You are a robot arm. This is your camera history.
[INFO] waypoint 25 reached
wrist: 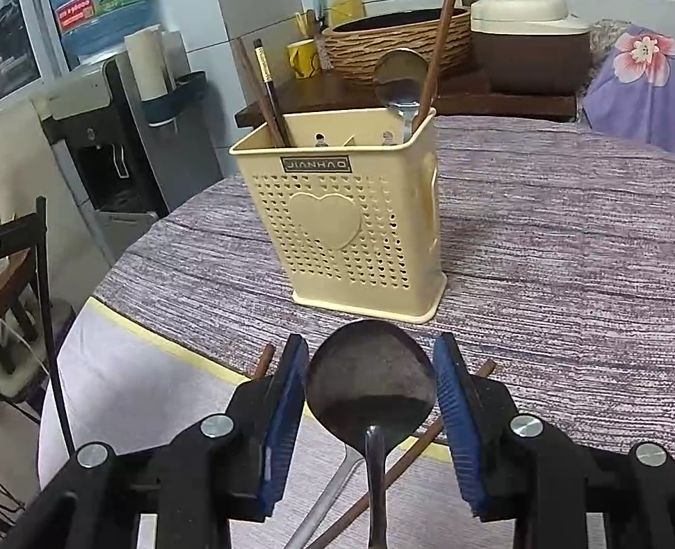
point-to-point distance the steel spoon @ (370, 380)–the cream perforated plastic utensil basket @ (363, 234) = 19.9 centimeters
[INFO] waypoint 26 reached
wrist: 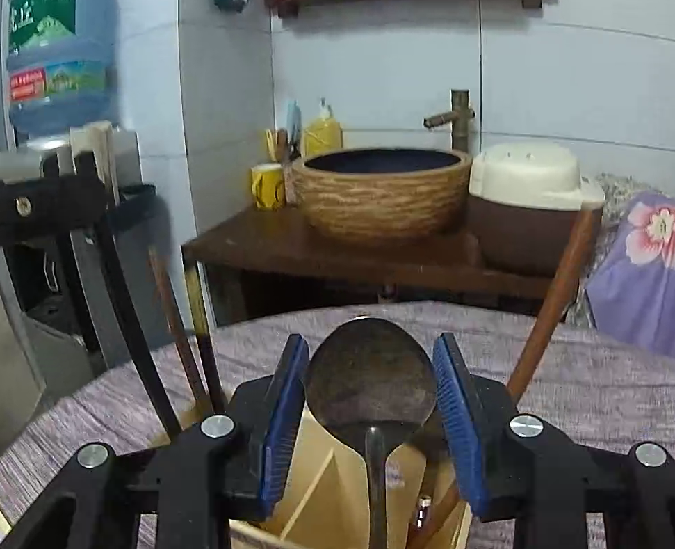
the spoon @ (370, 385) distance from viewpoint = 11.0 centimeters
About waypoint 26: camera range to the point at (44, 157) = 67.5 centimeters
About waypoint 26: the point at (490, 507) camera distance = 6.1 centimeters
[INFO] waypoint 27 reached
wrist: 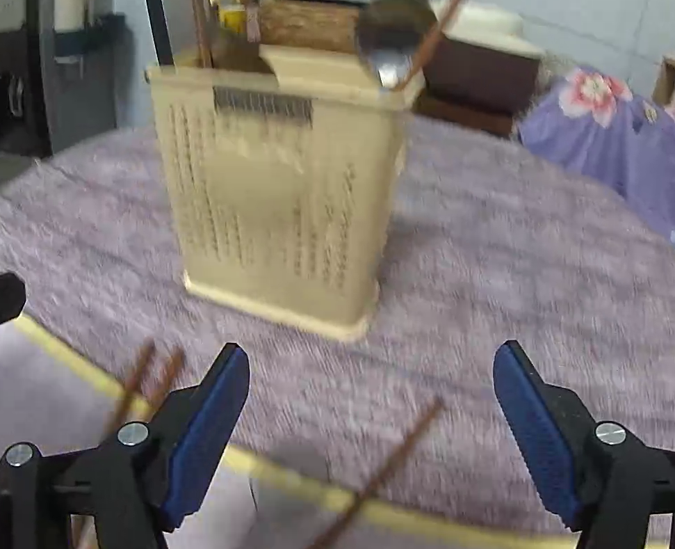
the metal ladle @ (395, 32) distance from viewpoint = 19.7 centimeters
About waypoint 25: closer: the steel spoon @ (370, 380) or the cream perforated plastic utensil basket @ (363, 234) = the steel spoon
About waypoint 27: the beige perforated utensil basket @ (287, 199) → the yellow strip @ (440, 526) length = 18.2 centimeters
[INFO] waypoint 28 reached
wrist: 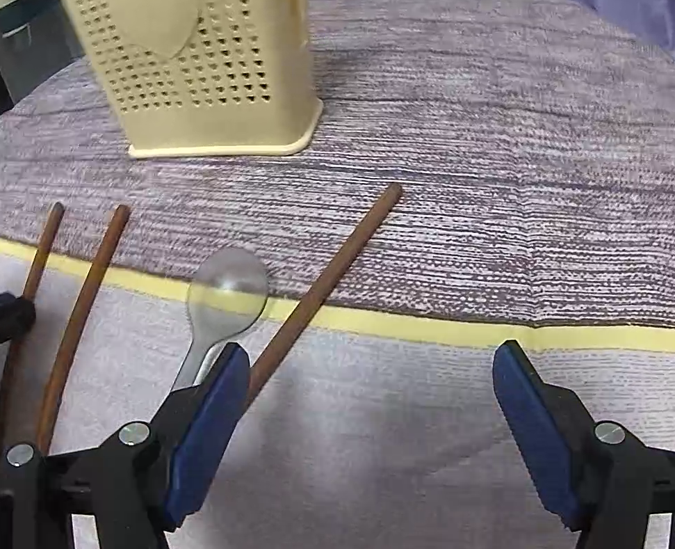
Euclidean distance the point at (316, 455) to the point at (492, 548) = 6.7 centimeters
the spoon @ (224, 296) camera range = 18.3 centimeters
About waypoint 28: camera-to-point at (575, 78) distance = 26.8 centimeters
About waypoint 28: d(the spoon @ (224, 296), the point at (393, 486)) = 10.5 centimeters
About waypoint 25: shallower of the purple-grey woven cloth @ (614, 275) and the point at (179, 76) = the purple-grey woven cloth @ (614, 275)
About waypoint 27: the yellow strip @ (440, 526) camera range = 17.8 centimeters
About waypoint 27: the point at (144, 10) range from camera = 79.0 centimeters
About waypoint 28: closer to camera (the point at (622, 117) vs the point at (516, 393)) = the point at (516, 393)
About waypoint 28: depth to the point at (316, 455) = 13.8 centimeters
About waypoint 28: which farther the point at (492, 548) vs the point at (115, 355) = the point at (115, 355)
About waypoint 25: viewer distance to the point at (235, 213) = 55.9 centimeters
